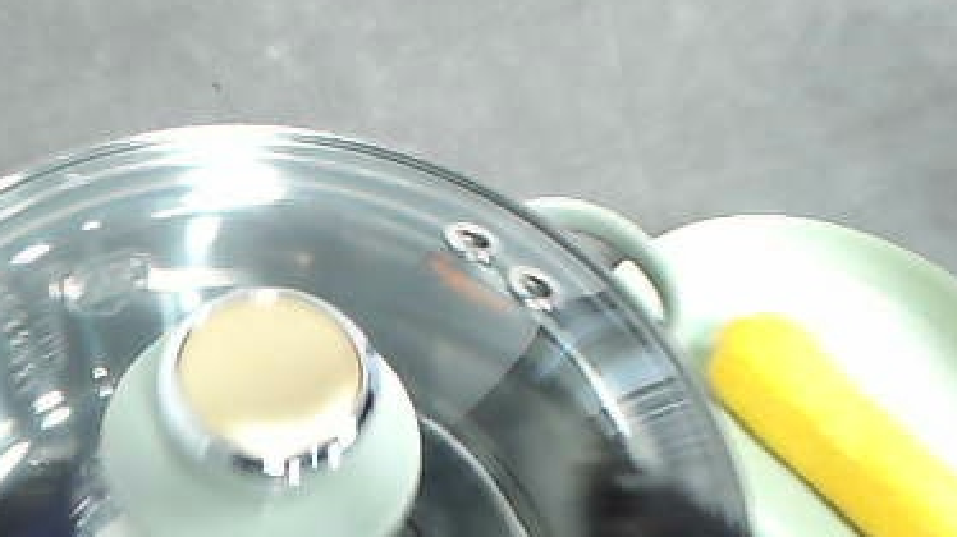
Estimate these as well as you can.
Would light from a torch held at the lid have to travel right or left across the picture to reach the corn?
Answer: right
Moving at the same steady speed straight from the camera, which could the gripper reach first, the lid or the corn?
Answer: the lid
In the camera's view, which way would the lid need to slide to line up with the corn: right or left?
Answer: right
